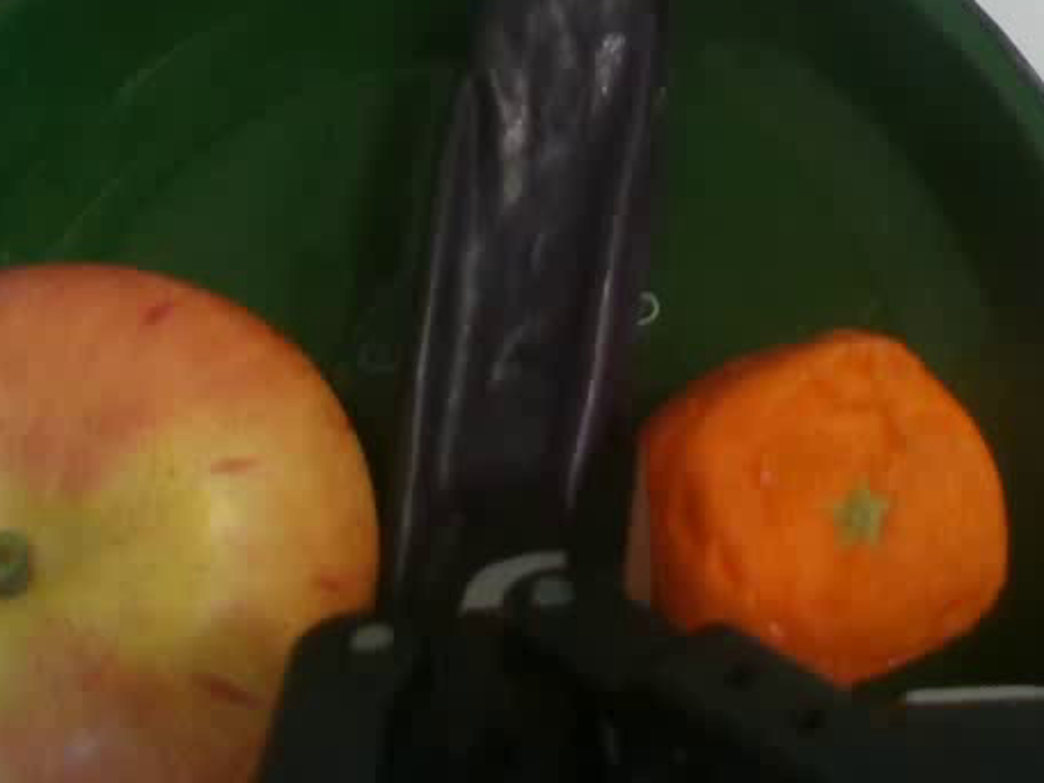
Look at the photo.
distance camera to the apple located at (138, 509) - 7 inches
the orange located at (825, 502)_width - 2 inches
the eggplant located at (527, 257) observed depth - 8 inches
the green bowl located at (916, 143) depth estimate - 10 inches
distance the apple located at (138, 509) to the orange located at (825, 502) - 4 inches
